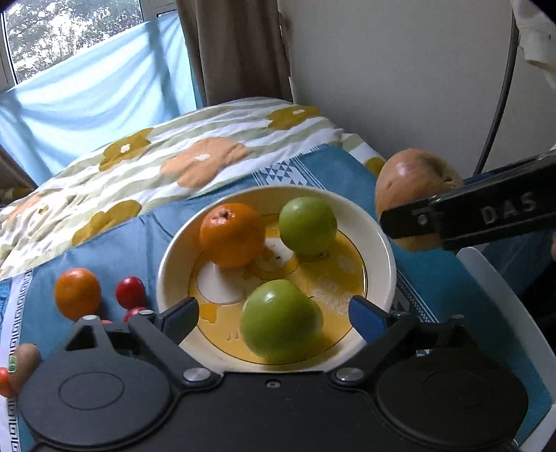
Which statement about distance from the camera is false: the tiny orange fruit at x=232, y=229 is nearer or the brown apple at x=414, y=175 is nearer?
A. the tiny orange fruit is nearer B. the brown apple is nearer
A. the tiny orange fruit is nearer
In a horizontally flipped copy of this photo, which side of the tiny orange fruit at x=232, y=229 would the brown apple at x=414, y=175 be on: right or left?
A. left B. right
A. left
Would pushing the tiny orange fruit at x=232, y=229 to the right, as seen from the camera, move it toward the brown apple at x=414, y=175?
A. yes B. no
A. yes
